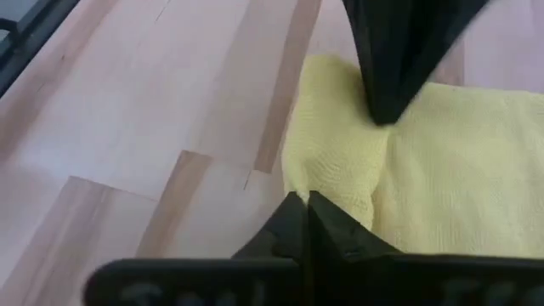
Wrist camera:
Prompt: As seen in the photo, which lies farther from the camera: the surface at <196, 79> or the surface at <383, 186>?
[A] the surface at <196, 79>
[B] the surface at <383, 186>
Response: [A] the surface at <196, 79>

Prompt: farther from camera: the surface at <140, 59> than the surface at <93, 172>?
[A] Yes
[B] No
Response: [A] Yes

Prompt: How far away does the surface at <21, 137> sit from the point where this was shot?
[A] 0.130 m
[B] 0.077 m
[C] 0.046 m
[D] 0.220 m
Response: [A] 0.130 m

Prompt: Give the 3D distance separating the surface at <196, 79> and the surface at <21, 137>.
[A] 0.050 m
[B] 0.087 m
[C] 0.029 m
Response: [B] 0.087 m

Prompt: what is distance of the surface at <410, 236> to the camera
[A] 0.117 m
[B] 0.264 m
[C] 0.176 m
Response: [A] 0.117 m

